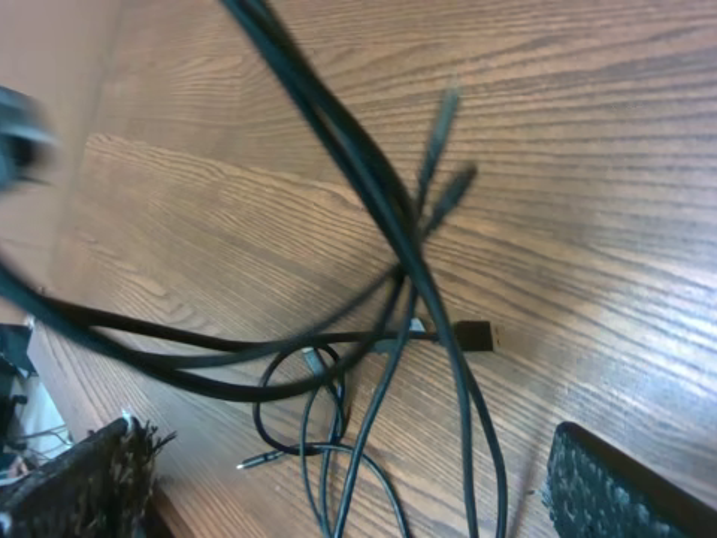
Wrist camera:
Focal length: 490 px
Report the point-to-point distance between the point at x=272, y=82 and the point at x=317, y=230.
[A] 12.2 cm
[B] 18.8 cm
[B] 18.8 cm

How far does the camera sit from the point at x=272, y=82?
[A] 80.9 cm
[B] 49.4 cm
[B] 49.4 cm

57 cm: is the point at x=435, y=244 farther than that from the camera?
[A] No
[B] Yes
[A] No

What depth would a depth sensor at the camera report for the point at x=314, y=42?
[A] 31.1 cm
[B] 45.8 cm
[C] 99.8 cm
[D] 67.6 cm
[B] 45.8 cm

quick q: the point at x=365, y=283 farther from cam than the point at x=175, y=32?
[A] Yes
[B] No
[B] No

What's the 3D distance the point at x=314, y=42 to the point at x=435, y=244?
[A] 44.4 cm
[B] 76.9 cm
[C] 25.7 cm
[D] 133.1 cm
[C] 25.7 cm

What distance separates the point at x=317, y=230 from the camera?
[A] 40.8 cm
[B] 75.2 cm
[A] 40.8 cm

